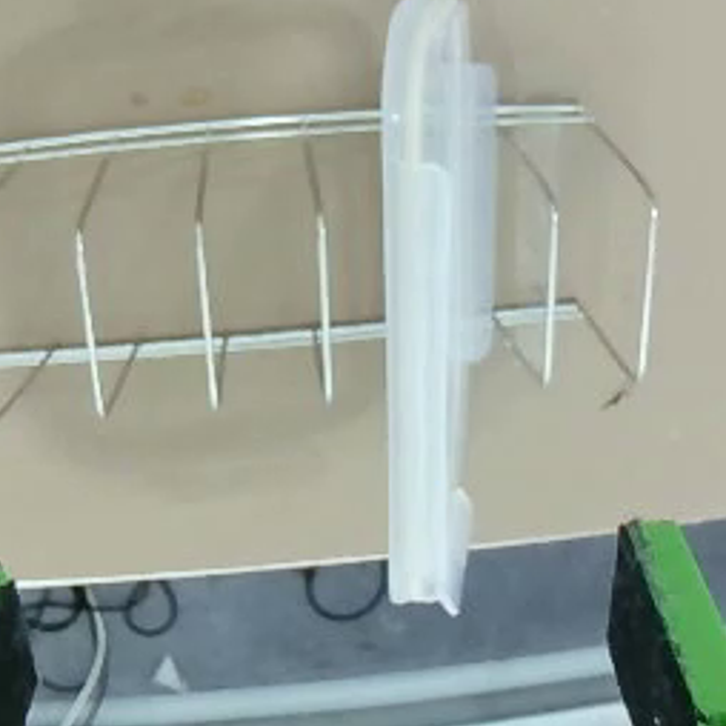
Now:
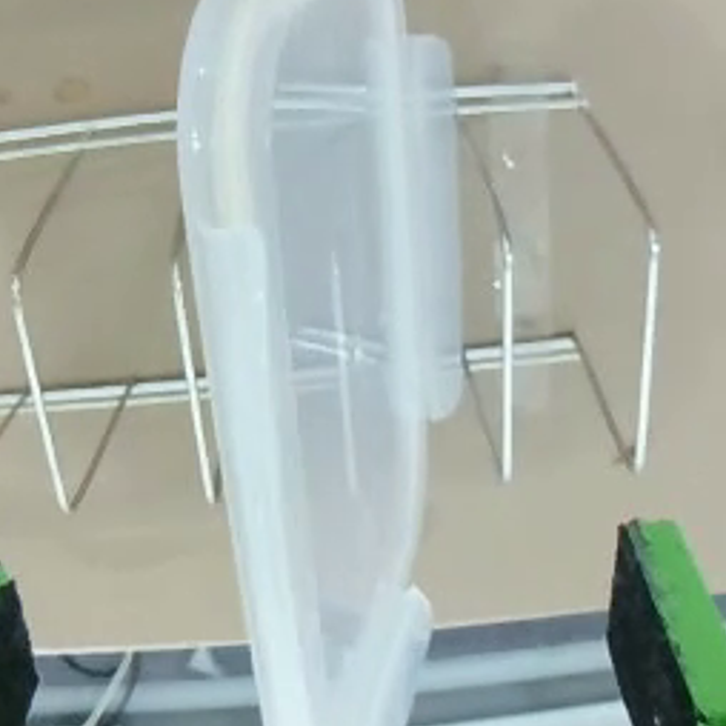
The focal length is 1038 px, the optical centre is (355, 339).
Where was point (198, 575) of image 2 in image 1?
[266, 505]
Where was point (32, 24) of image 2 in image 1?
[167, 42]
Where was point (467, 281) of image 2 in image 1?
[497, 256]
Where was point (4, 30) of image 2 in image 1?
[143, 45]
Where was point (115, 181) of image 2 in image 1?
[226, 170]
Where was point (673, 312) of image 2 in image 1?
[653, 284]
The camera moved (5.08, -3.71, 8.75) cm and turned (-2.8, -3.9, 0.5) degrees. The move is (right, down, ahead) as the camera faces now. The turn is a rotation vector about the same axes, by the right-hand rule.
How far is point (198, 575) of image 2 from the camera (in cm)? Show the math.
Match in image 1: (266, 505)
Lens distortion: small
With the camera's turn undone = (266, 505) rotated by (2.8, 3.9, -0.5) degrees = (338, 453)
Disparity in x = 338 − 198 = 140 px
Pixels from centre = 338 − 355 = -17 px
Depth = (focal length × move right − pixels from centre × move ahead) / disparity = (1038 × 5.08 − (-17) × 8.75) / 140 = (5273.04 − (-148.75)) / 140 = 5421.79 / 140 = 38.7 cm
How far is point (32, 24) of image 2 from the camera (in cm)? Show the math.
Match in image 1: (167, 42)
Lens distortion: too large to triangulate
Depth ≈ 29.8 cm
